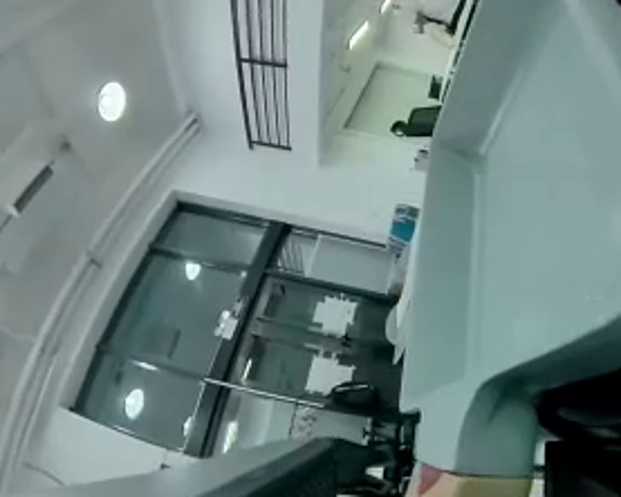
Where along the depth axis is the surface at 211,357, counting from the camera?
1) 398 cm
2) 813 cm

1) 398 cm

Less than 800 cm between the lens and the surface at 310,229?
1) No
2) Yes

2) Yes

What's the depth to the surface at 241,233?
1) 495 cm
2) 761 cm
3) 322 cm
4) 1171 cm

1) 495 cm

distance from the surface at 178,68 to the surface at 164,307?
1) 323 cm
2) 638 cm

1) 323 cm

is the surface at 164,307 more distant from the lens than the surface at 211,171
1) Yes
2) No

2) No

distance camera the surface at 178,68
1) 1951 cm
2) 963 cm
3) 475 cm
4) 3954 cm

3) 475 cm

